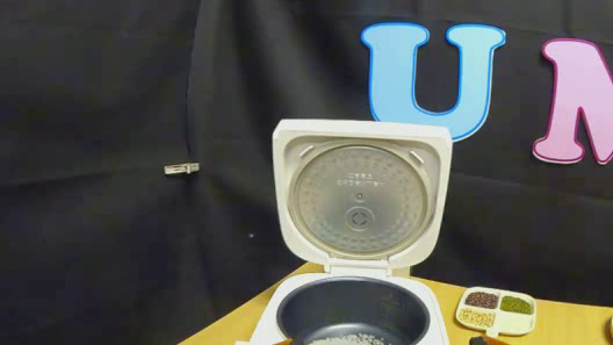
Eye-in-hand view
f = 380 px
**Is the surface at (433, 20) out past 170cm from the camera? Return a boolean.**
False

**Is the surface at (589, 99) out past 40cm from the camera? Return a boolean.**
True

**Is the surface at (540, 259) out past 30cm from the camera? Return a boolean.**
True

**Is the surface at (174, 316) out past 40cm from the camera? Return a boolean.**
True

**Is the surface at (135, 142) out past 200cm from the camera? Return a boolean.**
False

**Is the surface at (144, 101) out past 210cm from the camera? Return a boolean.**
False

